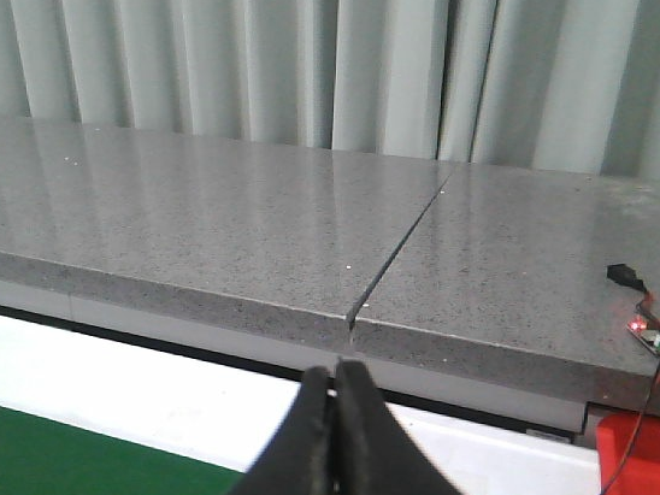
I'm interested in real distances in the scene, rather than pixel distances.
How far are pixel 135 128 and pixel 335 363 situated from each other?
97.6 centimetres

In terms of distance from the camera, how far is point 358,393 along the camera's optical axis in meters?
0.10

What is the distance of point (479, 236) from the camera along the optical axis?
771 mm

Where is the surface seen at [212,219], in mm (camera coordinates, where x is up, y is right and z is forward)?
(38, -163, 821)

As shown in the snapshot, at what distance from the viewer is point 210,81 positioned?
1281 millimetres

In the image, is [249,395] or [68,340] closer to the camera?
[249,395]

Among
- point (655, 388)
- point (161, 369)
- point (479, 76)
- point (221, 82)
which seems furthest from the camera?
point (221, 82)

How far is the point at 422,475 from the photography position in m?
0.08

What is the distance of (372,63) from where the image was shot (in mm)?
1147

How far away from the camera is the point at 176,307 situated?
2.136 feet

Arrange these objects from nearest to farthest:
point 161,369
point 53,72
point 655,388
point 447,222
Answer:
point 655,388 → point 161,369 → point 447,222 → point 53,72

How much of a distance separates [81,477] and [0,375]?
0.29 metres

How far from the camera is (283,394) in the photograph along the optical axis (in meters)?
0.62

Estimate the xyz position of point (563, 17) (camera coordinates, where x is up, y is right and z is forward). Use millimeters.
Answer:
(395, 401, 1029)

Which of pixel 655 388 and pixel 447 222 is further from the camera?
pixel 447 222

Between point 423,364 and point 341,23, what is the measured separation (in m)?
0.76

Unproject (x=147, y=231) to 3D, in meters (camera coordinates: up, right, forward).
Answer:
(0.020, -0.239, 0.779)

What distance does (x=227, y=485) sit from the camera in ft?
1.36

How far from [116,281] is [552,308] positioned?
468 mm

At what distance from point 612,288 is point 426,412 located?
24.3 centimetres

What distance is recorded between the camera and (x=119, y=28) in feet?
4.35

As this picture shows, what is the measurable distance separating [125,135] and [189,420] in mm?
871

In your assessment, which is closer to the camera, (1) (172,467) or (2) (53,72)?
(1) (172,467)
